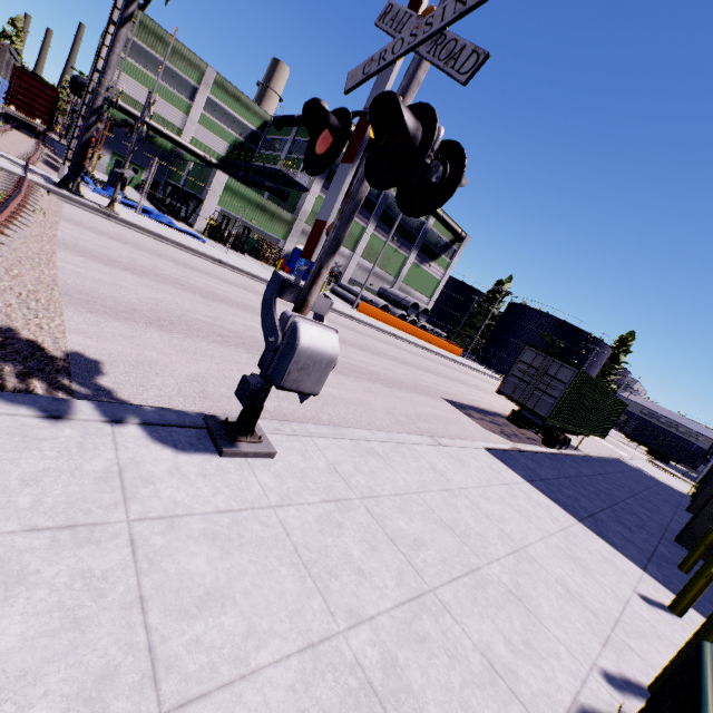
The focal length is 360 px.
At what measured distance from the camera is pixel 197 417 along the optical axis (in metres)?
4.24

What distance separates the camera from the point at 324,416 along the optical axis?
695 cm

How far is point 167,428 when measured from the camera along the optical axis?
382 cm

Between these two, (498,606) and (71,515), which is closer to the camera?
(71,515)

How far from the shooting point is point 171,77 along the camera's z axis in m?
36.6

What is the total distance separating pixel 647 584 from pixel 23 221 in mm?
15386

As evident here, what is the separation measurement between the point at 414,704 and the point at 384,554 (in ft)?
4.26

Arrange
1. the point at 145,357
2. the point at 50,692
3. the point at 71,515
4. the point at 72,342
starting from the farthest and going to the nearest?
1. the point at 145,357
2. the point at 72,342
3. the point at 71,515
4. the point at 50,692

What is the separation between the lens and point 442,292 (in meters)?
72.8

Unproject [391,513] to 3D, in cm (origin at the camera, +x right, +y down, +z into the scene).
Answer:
(44, 194, 443)

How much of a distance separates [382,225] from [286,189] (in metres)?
11.0

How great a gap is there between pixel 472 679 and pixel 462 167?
166 inches

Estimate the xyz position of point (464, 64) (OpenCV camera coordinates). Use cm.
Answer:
(87, -237, 289)

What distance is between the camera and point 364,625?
2777 millimetres

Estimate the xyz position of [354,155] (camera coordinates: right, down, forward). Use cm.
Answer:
(-2, -216, 383)

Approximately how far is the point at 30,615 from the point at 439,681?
2671mm

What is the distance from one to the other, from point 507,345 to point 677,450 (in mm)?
27675

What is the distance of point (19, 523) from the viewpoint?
2244 millimetres

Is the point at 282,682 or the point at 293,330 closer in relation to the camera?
the point at 282,682

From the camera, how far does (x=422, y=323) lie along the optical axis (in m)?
42.2

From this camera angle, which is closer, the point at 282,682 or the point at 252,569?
the point at 282,682

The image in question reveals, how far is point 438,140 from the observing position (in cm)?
323

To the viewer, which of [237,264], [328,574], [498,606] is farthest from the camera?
[237,264]
